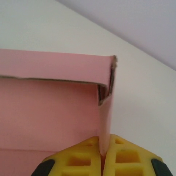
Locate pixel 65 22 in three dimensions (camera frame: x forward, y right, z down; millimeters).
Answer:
(449, -68, -203)

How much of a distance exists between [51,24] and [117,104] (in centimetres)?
30.0

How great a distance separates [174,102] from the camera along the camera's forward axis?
377 mm

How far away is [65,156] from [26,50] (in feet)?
1.097

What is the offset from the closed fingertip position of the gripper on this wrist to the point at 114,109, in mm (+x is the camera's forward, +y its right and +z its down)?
(225, 51, 12)

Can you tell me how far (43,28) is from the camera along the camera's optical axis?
0.407m

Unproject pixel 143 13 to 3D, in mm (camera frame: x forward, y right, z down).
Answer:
(424, 169, -228)

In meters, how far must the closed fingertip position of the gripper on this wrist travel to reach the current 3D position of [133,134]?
0.229

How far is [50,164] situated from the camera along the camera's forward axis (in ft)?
0.202

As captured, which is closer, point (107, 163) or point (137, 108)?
point (107, 163)

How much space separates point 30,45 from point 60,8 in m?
0.210

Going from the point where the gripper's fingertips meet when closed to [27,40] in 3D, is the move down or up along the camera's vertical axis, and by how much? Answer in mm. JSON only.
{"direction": "up", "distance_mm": 154}

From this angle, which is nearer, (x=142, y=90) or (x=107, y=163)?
(x=107, y=163)

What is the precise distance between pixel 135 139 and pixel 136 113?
61 mm

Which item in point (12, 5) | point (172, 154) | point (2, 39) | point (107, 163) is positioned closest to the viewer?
point (107, 163)

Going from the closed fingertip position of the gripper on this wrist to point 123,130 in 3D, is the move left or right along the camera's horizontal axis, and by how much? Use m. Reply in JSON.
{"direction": "right", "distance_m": 0.066}

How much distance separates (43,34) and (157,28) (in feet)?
1.125

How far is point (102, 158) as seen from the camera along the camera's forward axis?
0.065 meters

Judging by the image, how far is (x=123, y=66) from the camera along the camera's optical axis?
0.404 m

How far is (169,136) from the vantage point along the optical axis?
0.313 metres

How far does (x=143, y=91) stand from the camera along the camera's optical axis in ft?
1.212

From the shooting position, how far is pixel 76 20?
472mm

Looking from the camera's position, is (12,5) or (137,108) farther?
(12,5)

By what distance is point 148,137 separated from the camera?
0.298 m

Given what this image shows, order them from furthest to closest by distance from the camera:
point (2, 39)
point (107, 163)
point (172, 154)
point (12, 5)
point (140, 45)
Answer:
point (140, 45)
point (12, 5)
point (2, 39)
point (172, 154)
point (107, 163)

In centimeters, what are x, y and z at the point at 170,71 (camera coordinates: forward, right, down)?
(45.3, 27.6, -5.6)

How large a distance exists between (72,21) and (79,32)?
2.04 inches
